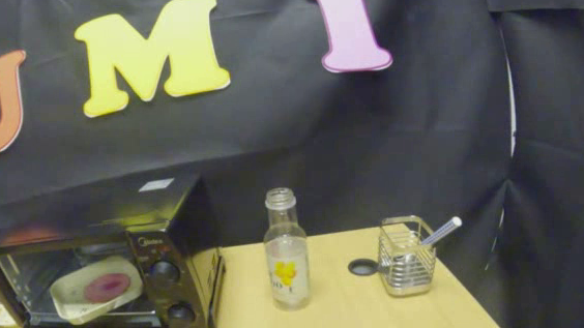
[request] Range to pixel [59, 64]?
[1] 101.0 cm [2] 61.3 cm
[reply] [2] 61.3 cm
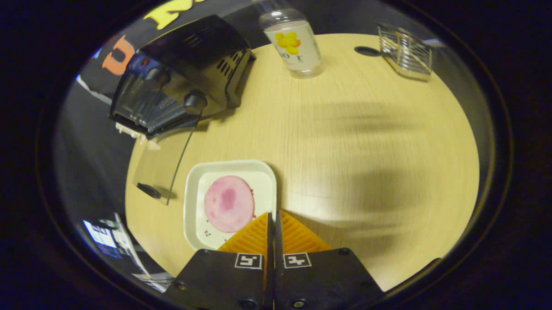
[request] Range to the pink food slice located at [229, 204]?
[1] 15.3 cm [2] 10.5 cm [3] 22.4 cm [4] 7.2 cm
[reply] [1] 15.3 cm
